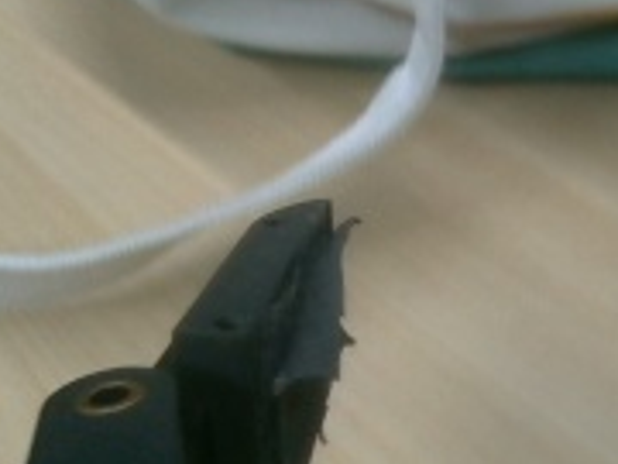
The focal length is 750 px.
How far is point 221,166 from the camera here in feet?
0.697

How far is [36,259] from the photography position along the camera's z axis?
0.652 feet

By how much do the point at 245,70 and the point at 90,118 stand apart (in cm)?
4.7

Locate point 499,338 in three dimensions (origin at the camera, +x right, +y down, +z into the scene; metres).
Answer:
(0.044, 0.024, 0.166)

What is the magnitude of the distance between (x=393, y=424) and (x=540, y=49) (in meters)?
0.104

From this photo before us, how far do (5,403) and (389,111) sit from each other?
0.114 metres

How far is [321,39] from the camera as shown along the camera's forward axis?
20.6 centimetres

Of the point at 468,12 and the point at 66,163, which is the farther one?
the point at 66,163

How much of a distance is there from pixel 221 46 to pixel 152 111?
0.096ft

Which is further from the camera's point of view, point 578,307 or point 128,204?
point 128,204

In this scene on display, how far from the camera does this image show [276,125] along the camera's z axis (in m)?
0.215

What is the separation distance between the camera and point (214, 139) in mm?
218

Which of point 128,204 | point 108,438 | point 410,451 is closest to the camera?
point 108,438

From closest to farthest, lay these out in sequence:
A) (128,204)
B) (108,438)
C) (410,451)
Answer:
1. (108,438)
2. (410,451)
3. (128,204)

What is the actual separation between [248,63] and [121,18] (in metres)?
0.051

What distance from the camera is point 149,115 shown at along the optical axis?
22.9 centimetres

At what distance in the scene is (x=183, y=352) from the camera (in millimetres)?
73

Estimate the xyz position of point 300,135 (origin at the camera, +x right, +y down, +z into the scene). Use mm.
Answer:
(-1, -27, 210)

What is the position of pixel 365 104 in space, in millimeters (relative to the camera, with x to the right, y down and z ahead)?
(17, -36, 210)

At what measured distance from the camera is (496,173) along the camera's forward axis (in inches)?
7.37

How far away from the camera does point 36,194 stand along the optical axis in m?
0.225
